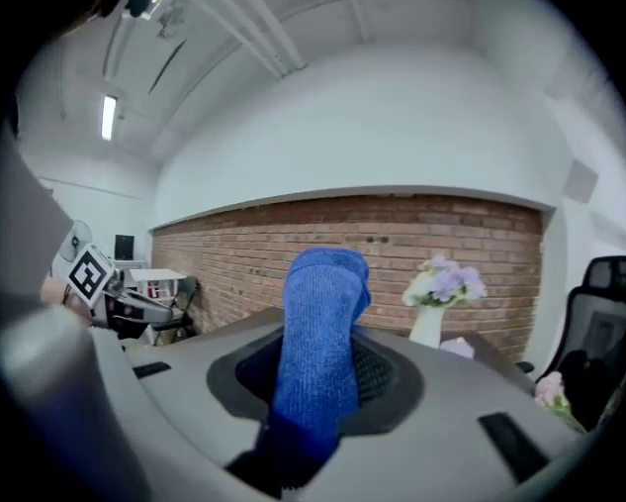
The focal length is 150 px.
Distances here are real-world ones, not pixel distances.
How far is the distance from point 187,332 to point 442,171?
241.0 cm

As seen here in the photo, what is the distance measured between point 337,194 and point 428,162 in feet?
1.500

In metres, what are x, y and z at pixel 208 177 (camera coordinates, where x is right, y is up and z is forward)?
(-0.984, 0.685, 1.158)

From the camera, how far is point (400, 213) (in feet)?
2.195

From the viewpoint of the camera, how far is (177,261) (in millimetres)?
1636

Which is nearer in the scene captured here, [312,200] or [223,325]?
[312,200]

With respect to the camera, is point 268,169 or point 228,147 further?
point 228,147

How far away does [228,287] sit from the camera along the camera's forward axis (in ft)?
3.678

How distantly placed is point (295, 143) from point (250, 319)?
1019mm

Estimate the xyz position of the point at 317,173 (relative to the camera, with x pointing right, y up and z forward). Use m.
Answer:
(0.024, 0.391, 0.707)

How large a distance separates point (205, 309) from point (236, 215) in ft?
3.297

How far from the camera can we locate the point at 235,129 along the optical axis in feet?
3.434

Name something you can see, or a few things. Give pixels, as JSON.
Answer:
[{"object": "blue cloth", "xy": [318, 358]}]

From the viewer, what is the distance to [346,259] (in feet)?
0.409

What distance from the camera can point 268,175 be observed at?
2.756ft

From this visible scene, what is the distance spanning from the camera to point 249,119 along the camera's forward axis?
983 millimetres

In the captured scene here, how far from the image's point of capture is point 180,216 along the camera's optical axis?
4.578ft

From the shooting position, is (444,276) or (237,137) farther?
(237,137)
